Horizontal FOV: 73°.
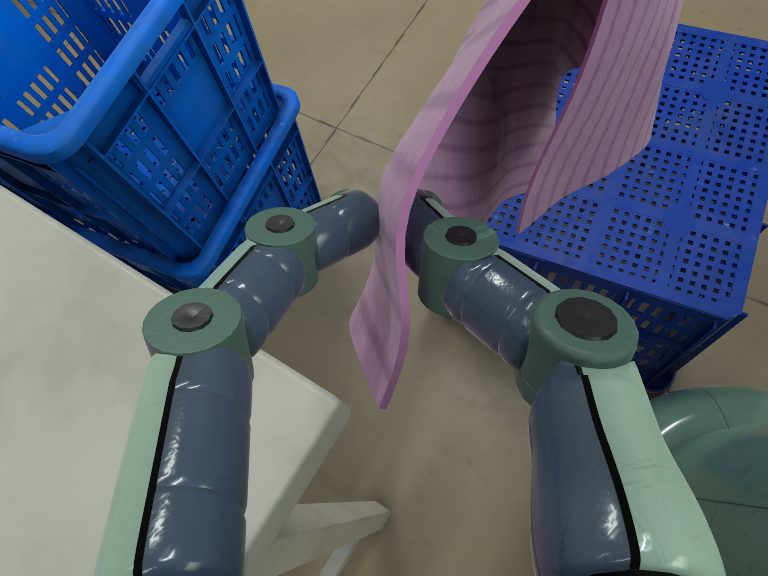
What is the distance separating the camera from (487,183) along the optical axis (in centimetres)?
23.9

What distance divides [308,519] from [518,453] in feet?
1.787

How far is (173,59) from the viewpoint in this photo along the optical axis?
0.573 m

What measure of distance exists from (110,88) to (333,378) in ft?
1.948

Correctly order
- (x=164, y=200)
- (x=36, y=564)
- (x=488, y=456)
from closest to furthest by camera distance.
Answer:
1. (x=36, y=564)
2. (x=164, y=200)
3. (x=488, y=456)

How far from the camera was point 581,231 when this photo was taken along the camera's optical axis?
672 millimetres

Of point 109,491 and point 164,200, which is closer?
point 109,491

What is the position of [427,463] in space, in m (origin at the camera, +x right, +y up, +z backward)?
(0.072, -0.292, -0.863)

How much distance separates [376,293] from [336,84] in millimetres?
1195

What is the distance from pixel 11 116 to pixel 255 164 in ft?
1.167

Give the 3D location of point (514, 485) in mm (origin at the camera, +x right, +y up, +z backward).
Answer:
(210, -318, -834)

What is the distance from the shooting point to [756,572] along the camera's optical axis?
0.394m

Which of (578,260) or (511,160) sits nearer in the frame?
(511,160)

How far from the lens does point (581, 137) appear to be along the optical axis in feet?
0.619

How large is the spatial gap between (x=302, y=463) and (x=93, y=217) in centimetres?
60.4

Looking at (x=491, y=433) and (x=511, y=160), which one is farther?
(x=491, y=433)

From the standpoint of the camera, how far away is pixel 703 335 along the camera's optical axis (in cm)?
64.3

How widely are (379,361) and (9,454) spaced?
0.749 feet

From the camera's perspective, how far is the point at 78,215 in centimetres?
76.0

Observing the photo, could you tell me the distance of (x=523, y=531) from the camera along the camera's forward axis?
80.8 cm

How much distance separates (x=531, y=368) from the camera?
0.217 ft

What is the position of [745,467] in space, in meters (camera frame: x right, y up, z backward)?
(0.326, -0.162, -0.467)

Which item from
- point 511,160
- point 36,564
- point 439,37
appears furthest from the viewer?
point 439,37
